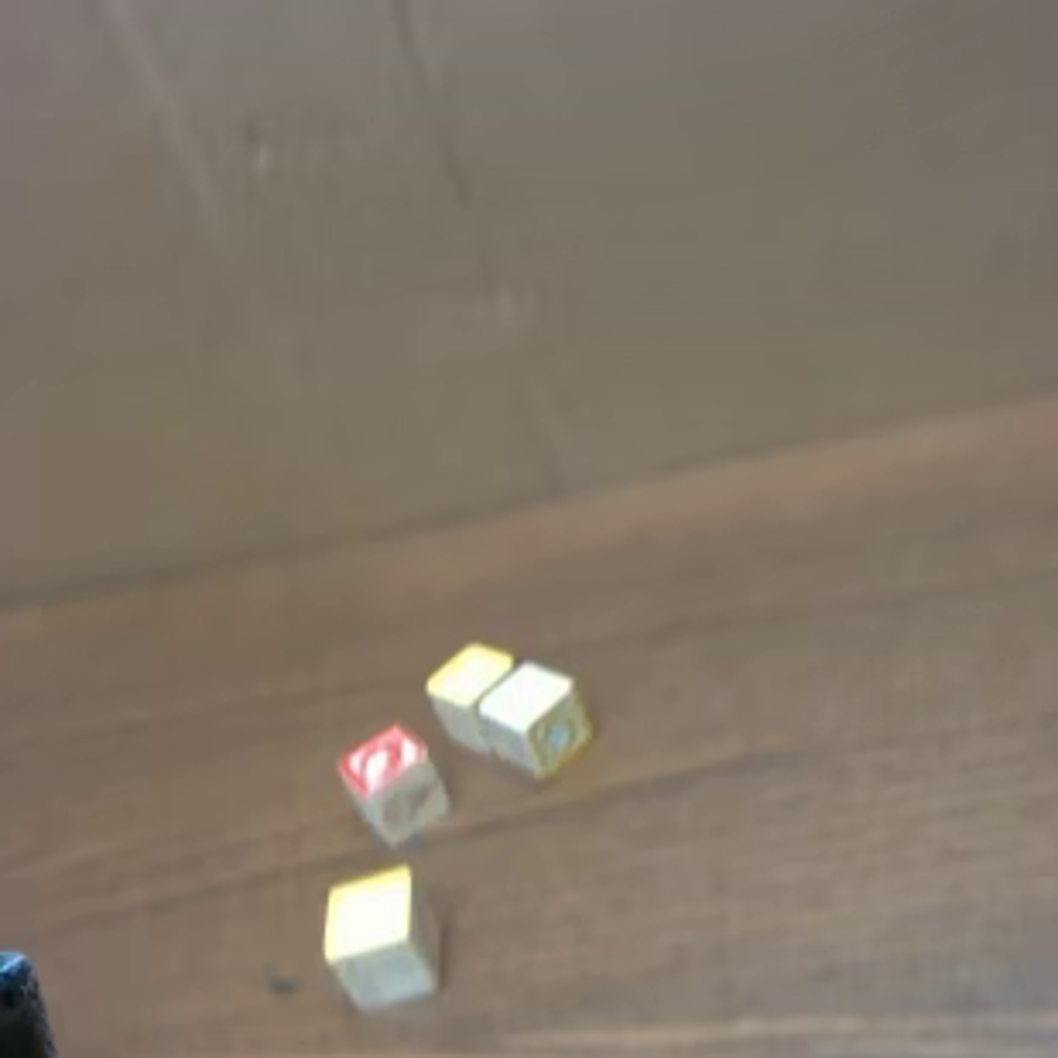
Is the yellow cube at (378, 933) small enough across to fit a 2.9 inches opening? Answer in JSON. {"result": true}
